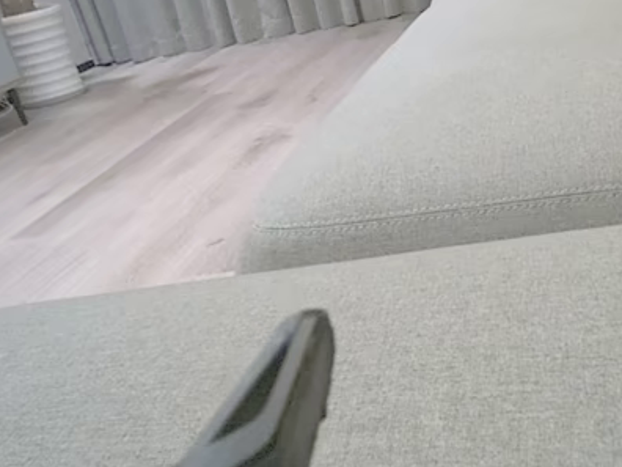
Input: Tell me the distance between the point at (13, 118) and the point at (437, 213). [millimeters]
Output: Around 3046mm.
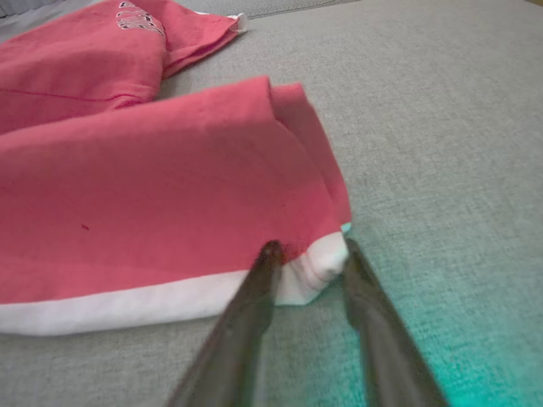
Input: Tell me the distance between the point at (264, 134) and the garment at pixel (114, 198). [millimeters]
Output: Around 63mm.
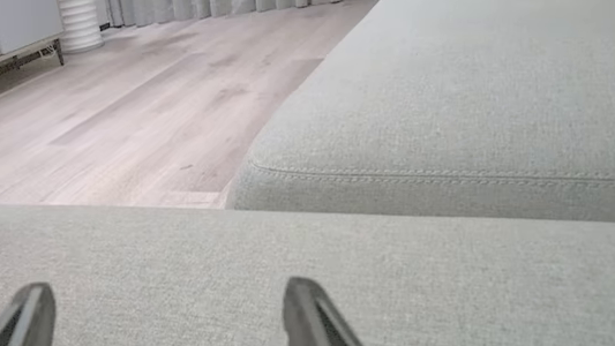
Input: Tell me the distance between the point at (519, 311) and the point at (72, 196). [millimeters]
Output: Around 1262mm.
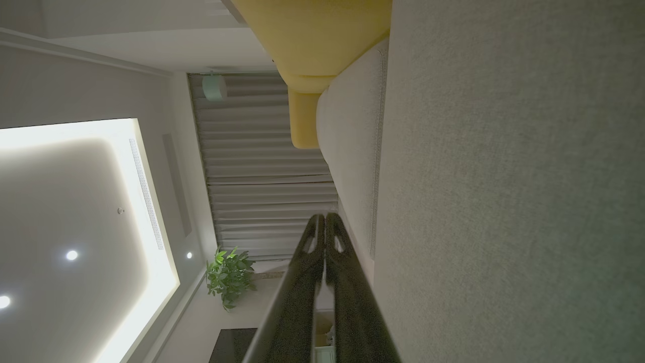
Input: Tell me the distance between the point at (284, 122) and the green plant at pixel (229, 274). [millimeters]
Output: Around 2241mm.
